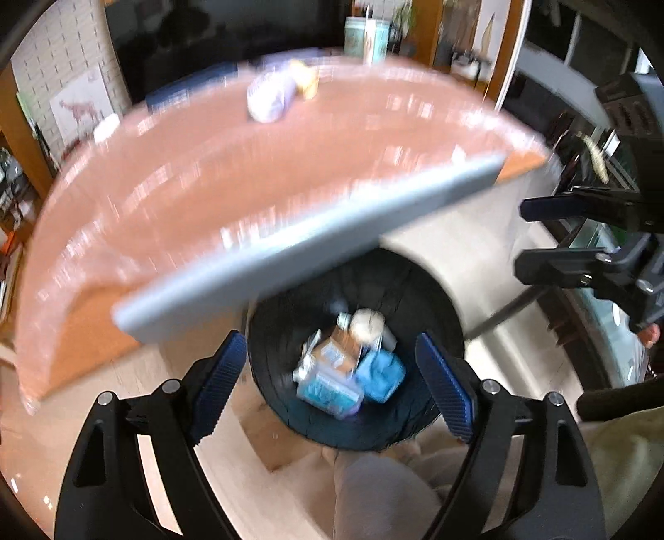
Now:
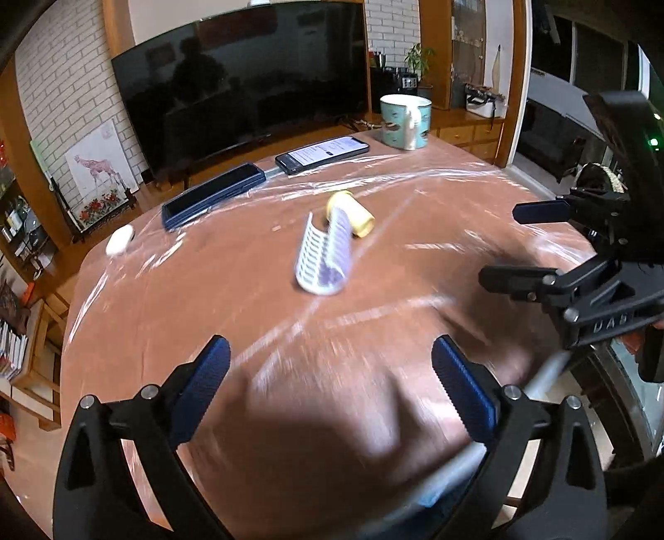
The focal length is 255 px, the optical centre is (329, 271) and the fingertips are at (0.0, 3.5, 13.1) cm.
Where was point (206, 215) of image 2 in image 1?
[186, 99]
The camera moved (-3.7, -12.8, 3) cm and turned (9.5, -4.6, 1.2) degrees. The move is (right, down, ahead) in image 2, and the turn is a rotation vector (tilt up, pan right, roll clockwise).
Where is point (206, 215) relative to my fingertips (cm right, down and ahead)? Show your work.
In image 1: (186, 99)
Lens distortion: too large to triangulate
Estimated depth ≈ 29.8 cm
Right of the camera ≈ -15.9 cm
Down from the camera ≈ -7.2 cm
From the fingertips = (right, down, depth) − fingertips = (-15.9, -7.2, 29.8) − (0.0, 3.5, 13.1) = (-15.9, -10.7, 16.7) cm
Between the fingers? no
